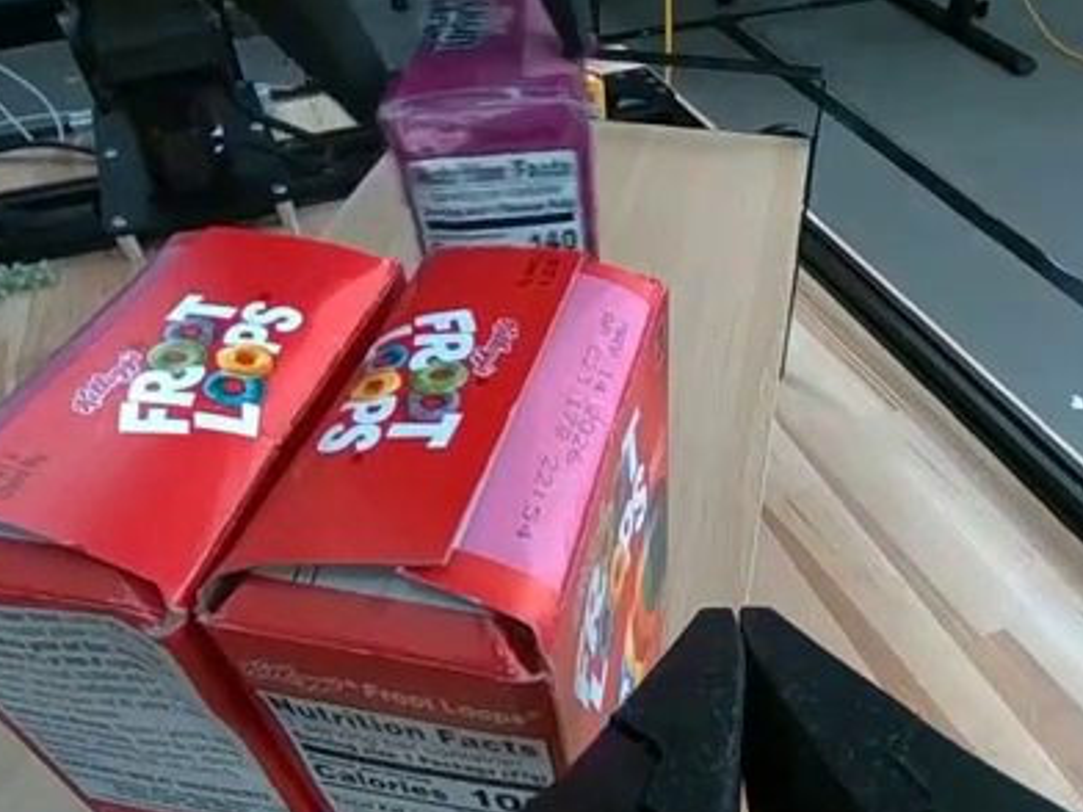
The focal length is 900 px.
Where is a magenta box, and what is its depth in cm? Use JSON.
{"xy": [487, 103], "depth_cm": 18.8}
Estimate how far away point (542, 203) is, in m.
0.205
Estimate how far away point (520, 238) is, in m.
0.212
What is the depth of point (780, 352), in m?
0.328
